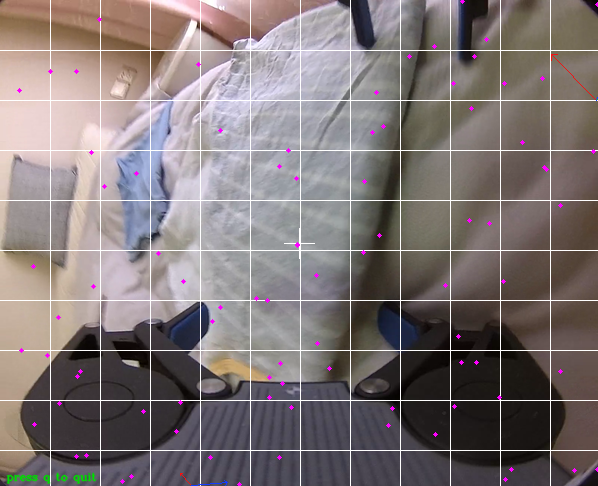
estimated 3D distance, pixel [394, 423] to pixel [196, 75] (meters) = 1.050
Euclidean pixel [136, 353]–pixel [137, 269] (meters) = 0.423
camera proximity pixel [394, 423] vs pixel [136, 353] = pixel [394, 423]
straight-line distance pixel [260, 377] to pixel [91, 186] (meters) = 1.079
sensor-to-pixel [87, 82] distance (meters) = 0.875
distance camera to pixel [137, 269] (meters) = 0.437
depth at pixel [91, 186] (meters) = 0.858
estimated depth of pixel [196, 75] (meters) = 0.810
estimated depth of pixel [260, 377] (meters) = 0.176
